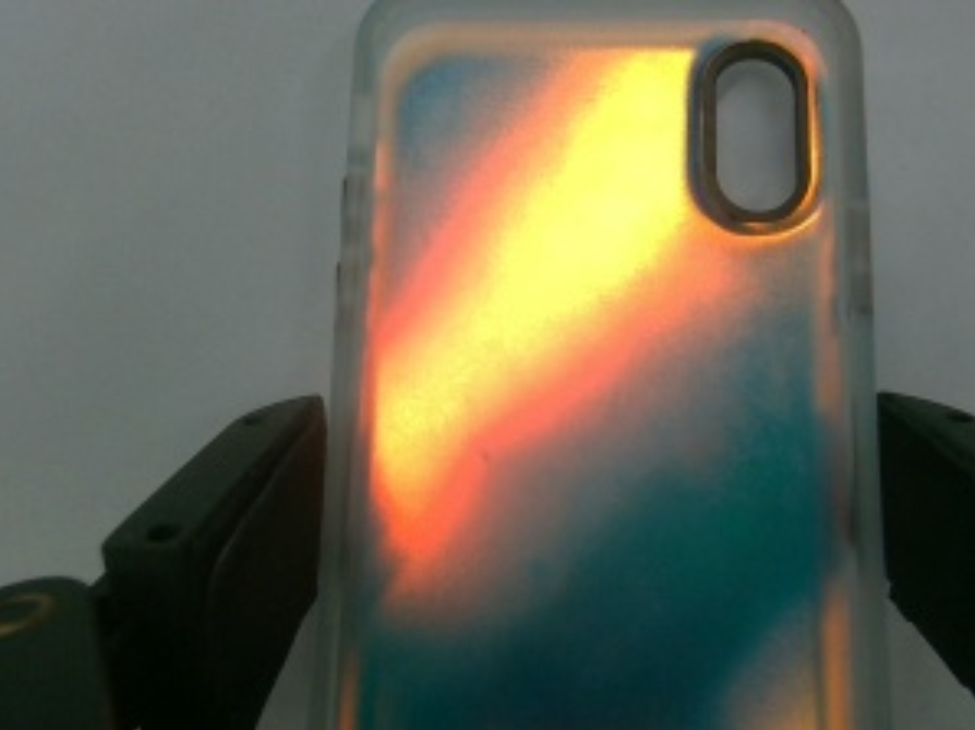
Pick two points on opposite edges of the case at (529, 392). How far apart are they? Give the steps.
Actual span ≈ 6.8 cm
Opposite edges: (338, 392), (871, 392)
Span in the image = 871 - 338 = 533 px
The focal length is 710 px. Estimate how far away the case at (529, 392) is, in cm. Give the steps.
Depth = focal length · actual span / span in the image = 710 · 6.8 / 533 = 9.1 cm
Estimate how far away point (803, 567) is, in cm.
8.6
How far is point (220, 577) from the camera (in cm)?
6.8
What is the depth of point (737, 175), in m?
0.094
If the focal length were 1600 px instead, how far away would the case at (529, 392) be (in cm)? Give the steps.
Depth = focal length · actual span / span in the image = 1600 · 6.8 / 533 = 20.4 cm
